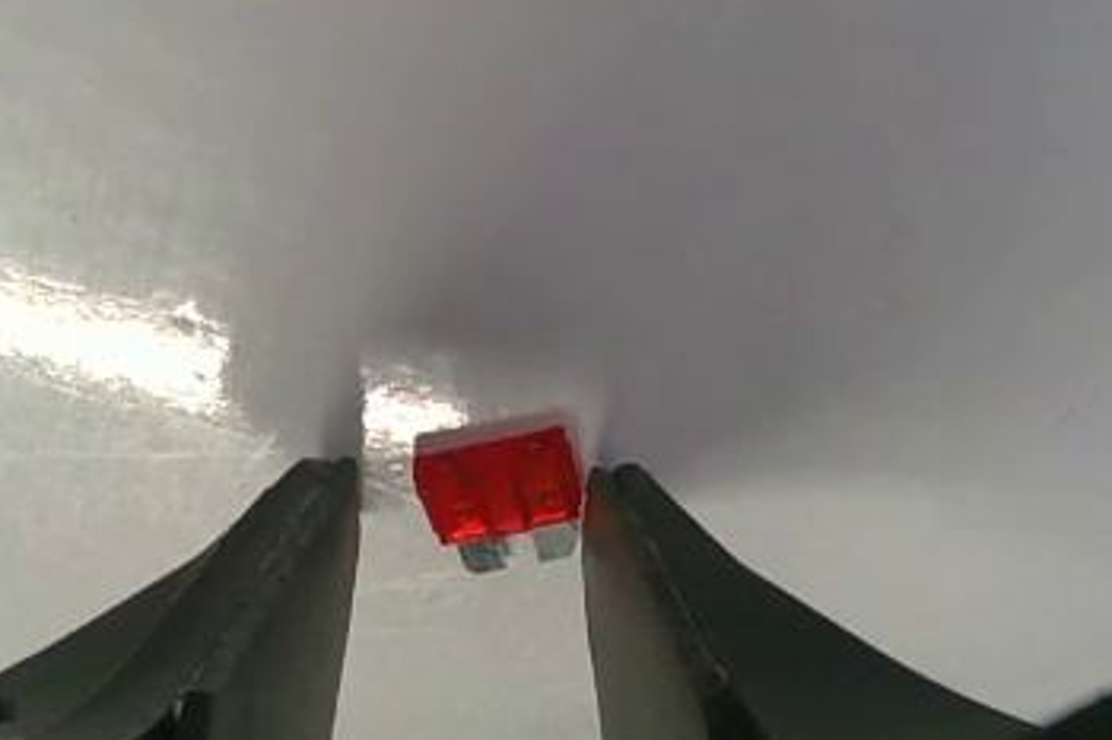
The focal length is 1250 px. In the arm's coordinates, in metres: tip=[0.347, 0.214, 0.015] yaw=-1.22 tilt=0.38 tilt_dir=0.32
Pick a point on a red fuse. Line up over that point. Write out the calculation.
Red fuse: pixel (500, 484)
Spot straight below the gripper: (444, 486)
Gap right in the picture ≈ 0.006 m
Gap up in the picture ≈ 0.000 m
Picture right, in the arm's axes = (cos(yaw), sin(yaw)) = (cos(-1.22), sin(-1.22)) = (0.344, -0.939)
Picture up, in the arm's axes = (-sin(yaw), cos(yaw)) = (0.939, 0.344)
Move = gap right × picture right + gap up × picture up = 0.006 × (0.344, -0.939) + 0.000 × (0.939, 0.344) = (0.002, -0.006) m
Target = tip + move = (0.347, 0.214) + (0.002, -0.006) = (0.349, 0.208) m
Distance to move = √(0.002² + (-0.006)²) = 0.006 m
Already lined up (within 0.02 m)? 0.006 < 0.02, so yes
